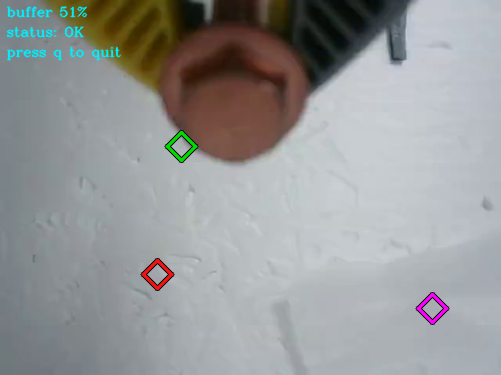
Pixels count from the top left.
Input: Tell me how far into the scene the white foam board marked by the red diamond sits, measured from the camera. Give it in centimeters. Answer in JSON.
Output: {"answer_cm": 28.5}
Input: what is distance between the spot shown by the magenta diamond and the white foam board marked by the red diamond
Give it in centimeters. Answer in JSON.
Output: {"answer_cm": 20.9}
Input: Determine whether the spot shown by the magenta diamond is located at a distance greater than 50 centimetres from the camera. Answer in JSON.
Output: {"answer": false}
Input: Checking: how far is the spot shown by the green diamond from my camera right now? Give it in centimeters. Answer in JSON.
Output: {"answer_cm": 29.2}
